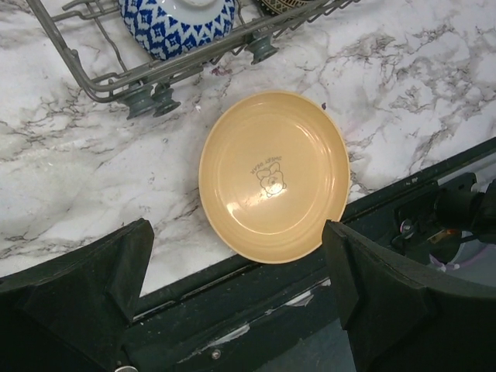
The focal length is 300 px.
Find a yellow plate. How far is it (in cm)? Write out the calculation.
Position in the image: (274, 166)
Edge pixels: (274, 91), (274, 263)
Apparent span = 263 − 91 = 172 px
True span ≈ 19.8 cm
Distance from the camera = focal length × true span ÷ apparent span = 300 × 19.8 ÷ 172 = 34.5 cm
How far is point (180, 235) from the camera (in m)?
0.34
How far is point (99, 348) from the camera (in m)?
0.10
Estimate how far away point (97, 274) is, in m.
0.10
